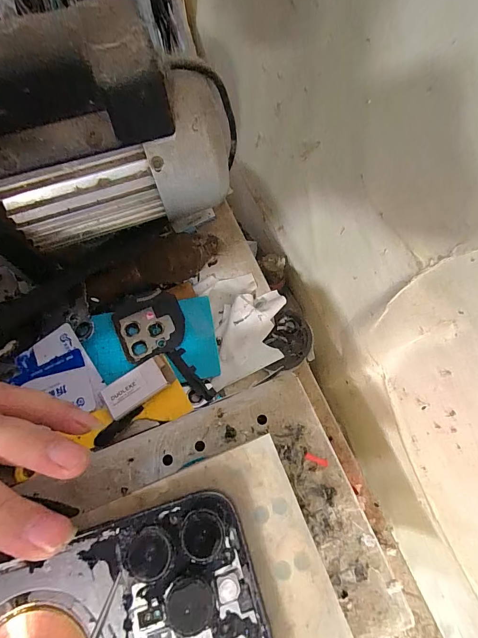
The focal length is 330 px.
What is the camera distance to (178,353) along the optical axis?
280 mm

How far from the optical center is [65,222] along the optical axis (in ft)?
0.818

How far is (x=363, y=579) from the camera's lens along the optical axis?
0.545 feet

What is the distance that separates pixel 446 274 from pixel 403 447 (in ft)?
0.594

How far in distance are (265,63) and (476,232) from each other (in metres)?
0.250

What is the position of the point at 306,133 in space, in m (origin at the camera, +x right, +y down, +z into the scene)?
(0.056, -0.156, 0.281)

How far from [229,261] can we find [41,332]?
181mm

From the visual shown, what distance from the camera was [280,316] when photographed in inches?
11.79

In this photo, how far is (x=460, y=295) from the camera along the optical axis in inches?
7.49

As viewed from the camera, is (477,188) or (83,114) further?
(83,114)

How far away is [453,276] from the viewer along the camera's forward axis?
0.191 m

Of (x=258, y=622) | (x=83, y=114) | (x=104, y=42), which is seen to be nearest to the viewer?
(x=258, y=622)

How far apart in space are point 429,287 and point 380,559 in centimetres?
15.4

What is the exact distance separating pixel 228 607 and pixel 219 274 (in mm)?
256

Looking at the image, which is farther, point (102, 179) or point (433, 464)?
point (433, 464)

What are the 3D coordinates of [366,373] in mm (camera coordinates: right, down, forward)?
(119, 51, 314)

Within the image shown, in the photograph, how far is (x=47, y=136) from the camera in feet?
0.682

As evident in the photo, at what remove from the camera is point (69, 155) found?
0.711 ft

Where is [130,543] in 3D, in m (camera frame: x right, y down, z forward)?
(-0.040, 0.082, 0.123)

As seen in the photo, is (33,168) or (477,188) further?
(33,168)

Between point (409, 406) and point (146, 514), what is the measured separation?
9.10 inches

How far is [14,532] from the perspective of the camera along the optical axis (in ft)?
0.384

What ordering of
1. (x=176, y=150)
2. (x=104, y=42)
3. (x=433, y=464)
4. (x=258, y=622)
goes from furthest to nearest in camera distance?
(x=433, y=464), (x=176, y=150), (x=104, y=42), (x=258, y=622)
